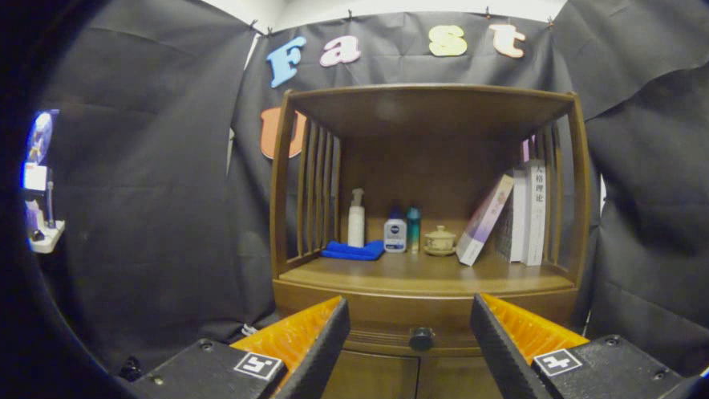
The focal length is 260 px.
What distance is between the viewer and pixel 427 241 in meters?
0.637

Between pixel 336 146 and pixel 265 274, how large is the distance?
0.879m

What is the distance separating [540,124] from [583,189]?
0.810 ft

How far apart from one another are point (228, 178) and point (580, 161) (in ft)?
4.562

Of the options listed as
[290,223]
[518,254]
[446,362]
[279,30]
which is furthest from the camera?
[279,30]

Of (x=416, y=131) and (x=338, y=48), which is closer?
(x=416, y=131)

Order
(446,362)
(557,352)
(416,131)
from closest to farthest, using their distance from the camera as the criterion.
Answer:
(557,352)
(446,362)
(416,131)

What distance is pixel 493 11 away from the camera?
97.8cm

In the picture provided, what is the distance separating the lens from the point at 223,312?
1.124 meters

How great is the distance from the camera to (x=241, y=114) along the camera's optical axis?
1240mm

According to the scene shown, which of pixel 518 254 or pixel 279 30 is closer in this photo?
pixel 518 254

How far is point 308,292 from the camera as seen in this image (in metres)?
0.420

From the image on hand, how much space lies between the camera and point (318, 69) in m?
1.236

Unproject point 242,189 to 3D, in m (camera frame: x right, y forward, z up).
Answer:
(-0.576, 1.223, 0.053)

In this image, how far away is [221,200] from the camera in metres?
1.190

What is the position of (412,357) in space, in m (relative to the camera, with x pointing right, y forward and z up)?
(0.079, 0.344, -0.303)

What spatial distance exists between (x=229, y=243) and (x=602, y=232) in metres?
1.697

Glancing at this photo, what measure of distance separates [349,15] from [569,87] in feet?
4.597

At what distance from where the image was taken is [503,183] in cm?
48.6

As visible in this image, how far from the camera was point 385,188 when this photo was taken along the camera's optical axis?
738 millimetres

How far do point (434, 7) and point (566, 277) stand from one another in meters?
1.744

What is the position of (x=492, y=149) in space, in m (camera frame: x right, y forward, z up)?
(0.387, 0.650, 0.166)
